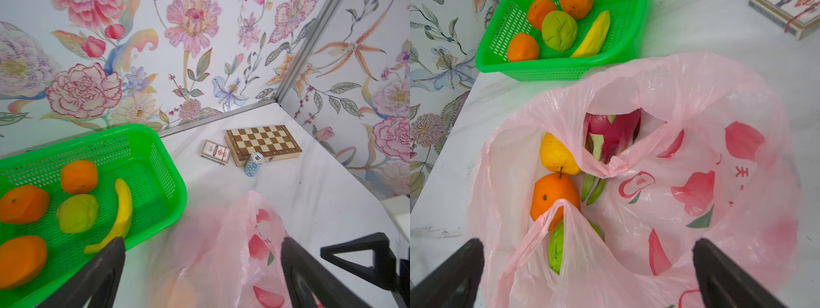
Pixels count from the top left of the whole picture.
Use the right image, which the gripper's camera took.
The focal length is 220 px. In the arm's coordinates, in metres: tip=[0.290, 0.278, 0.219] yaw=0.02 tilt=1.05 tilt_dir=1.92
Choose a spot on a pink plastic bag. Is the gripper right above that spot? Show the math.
Pink plastic bag: at (753, 104)
Going straight down, the gripper lands at: (664, 250)
Offset right in the picture ≈ 0.102 m
Offset up in the picture ≈ 0.096 m
Picture right, in the arm's axes = (cos(yaw), sin(yaw)) = (cos(0.02), sin(0.02)) = (1.000, 0.020)
Picture up, in the arm's axes = (-sin(yaw), cos(yaw)) = (-0.020, 1.000)
Move = offset right × picture right + offset up × picture up = 0.102 × (1.000, 0.020) + 0.096 × (-0.020, 1.000) = (0.100, 0.098) m
Target = tip + move = (0.290, 0.278) + (0.100, 0.098) = (0.390, 0.376) m
Distance to move = √(0.100² + 0.098²) = 0.140 m
Lined up (within 0.02 m)? 0.140 ≥ 0.02, so no
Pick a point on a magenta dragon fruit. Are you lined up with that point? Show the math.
Magenta dragon fruit: at (614, 131)
Going straight down, the gripper lands at: (664, 250)
Offset right in the picture ≈ -0.034 m
Offset up in the picture ≈ 0.128 m
Picture right, in the arm's axes = (cos(yaw), sin(yaw)) = (cos(0.02), sin(0.02)) = (1.000, 0.020)
Picture up, in the arm's axes = (-sin(yaw), cos(yaw)) = (-0.020, 1.000)
Move = offset right × picture right + offset up × picture up = -0.034 × (1.000, 0.020) + 0.128 × (-0.020, 1.000) = (-0.037, 0.127) m
Target = tip + move = (0.290, 0.278) + (-0.037, 0.127) = (0.253, 0.405) m
Distance to move = √((-0.037)² + 0.127²) = 0.132 m
Lined up (within 0.02 m)? 0.132 ≥ 0.02, so no
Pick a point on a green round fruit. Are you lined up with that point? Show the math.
Green round fruit: at (559, 29)
Going straight down, the gripper lands at: (664, 250)
Offset right in the picture ≈ -0.133 m
Offset up in the picture ≈ 0.366 m
Picture right, in the arm's axes = (cos(yaw), sin(yaw)) = (cos(0.02), sin(0.02)) = (1.000, 0.020)
Picture up, in the arm's axes = (-sin(yaw), cos(yaw)) = (-0.020, 1.000)
Move = offset right × picture right + offset up × picture up = -0.133 × (1.000, 0.020) + 0.366 × (-0.020, 1.000) = (-0.140, 0.363) m
Target = tip + move = (0.290, 0.278) + (-0.140, 0.363) = (0.150, 0.641) m
Distance to move = √((-0.140)² + 0.363²) = 0.389 m
Lined up (within 0.02 m)? 0.389 ≥ 0.02, so no
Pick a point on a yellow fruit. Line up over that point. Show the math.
Yellow fruit: at (555, 153)
Going straight down, the gripper lands at: (664, 250)
Offset right in the picture ≈ -0.120 m
Offset up in the picture ≈ 0.113 m
Picture right, in the arm's axes = (cos(yaw), sin(yaw)) = (cos(0.02), sin(0.02)) = (1.000, 0.020)
Picture up, in the arm's axes = (-sin(yaw), cos(yaw)) = (-0.020, 1.000)
Move = offset right × picture right + offset up × picture up = -0.120 × (1.000, 0.020) + 0.113 × (-0.020, 1.000) = (-0.122, 0.111) m
Target = tip + move = (0.290, 0.278) + (-0.122, 0.111) = (0.168, 0.389) m
Distance to move = √((-0.122)² + 0.111²) = 0.165 m
Already lined up (within 0.02 m)? 0.165 ≥ 0.02, so no
